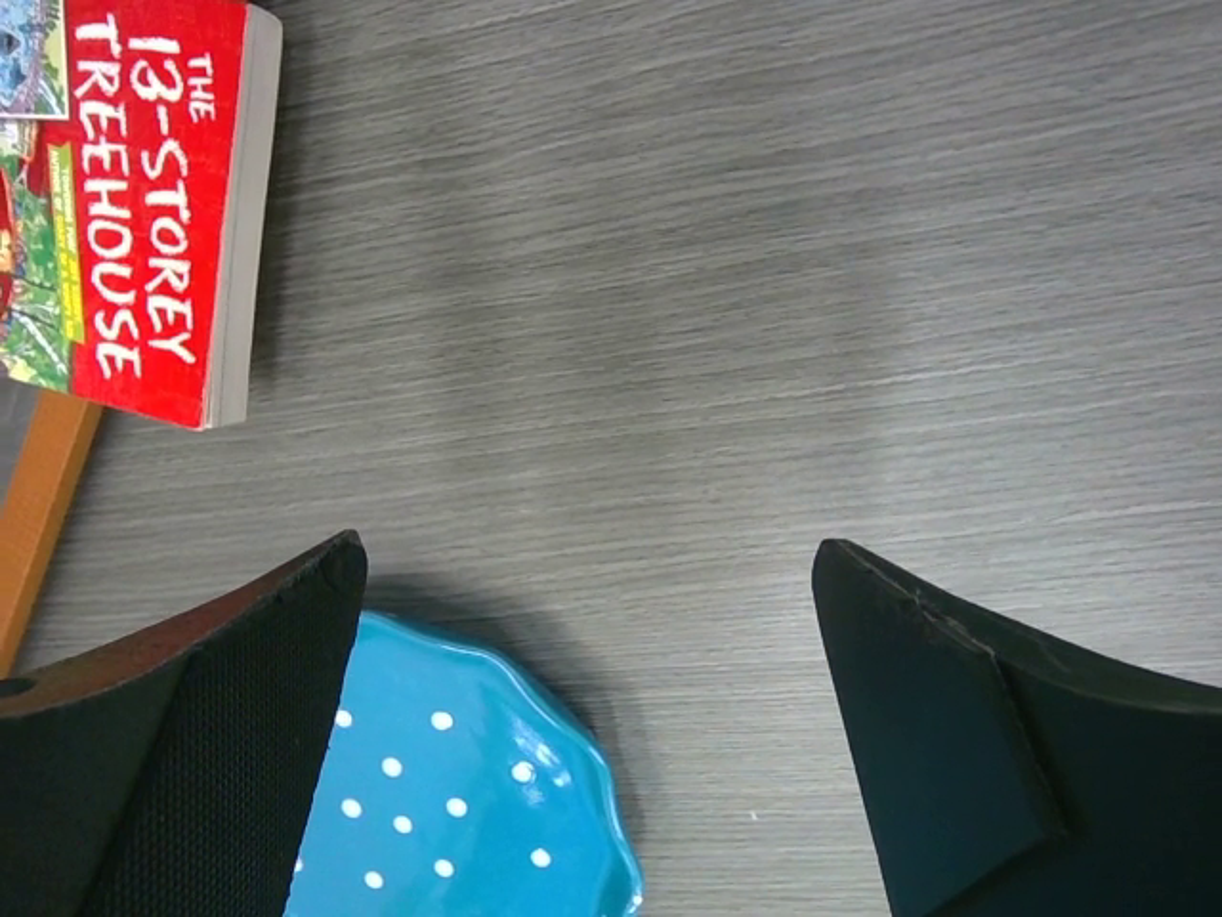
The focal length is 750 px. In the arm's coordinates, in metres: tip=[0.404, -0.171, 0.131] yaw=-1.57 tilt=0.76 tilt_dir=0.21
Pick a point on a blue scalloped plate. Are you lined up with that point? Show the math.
Blue scalloped plate: pixel (464, 797)
Spot straight below the gripper: (661, 469)
Offset right in the picture ≈ -0.075 m
Offset up in the picture ≈ -0.132 m
Picture right, in the arm's axes = (cos(yaw), sin(yaw)) = (cos(-1.57), sin(-1.57)) = (0.001, -1.000)
Picture up, in the arm's axes = (-sin(yaw), cos(yaw)) = (1.000, 0.001)
Move = offset right · picture right + offset up · picture up = -0.075 · (0.001, -1.000) + (-0.132) · (1.000, 0.001) = (-0.132, 0.075) m
New position = tip + move = (0.404, -0.171) + (-0.132, 0.075) = (0.272, -0.096) m
Length of the move = √((-0.132)² + 0.075²) = 0.152 m
Lined up (within 0.02 m)? 0.152 ≥ 0.02, so no
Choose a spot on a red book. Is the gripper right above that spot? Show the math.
Red book: pixel (138, 104)
Spot straight below the gripper: (661, 469)
Offset right in the picture ≈ -0.156 m
Offset up in the picture ≈ 0.115 m
Picture right, in the arm's axes = (cos(yaw), sin(yaw)) = (cos(-1.57), sin(-1.57)) = (0.001, -1.000)
Picture up, in the arm's axes = (-sin(yaw), cos(yaw)) = (1.000, 0.001)
Move = offset right · picture right + offset up · picture up = -0.156 · (0.001, -1.000) + 0.115 · (1.000, 0.001) = (0.115, 0.156) m
New position = tip + move = (0.404, -0.171) + (0.115, 0.156) = (0.519, -0.015) m
Length of the move = √(0.115² + 0.156²) = 0.194 m
Lined up (within 0.02 m)? 0.194 ≥ 0.02, so no
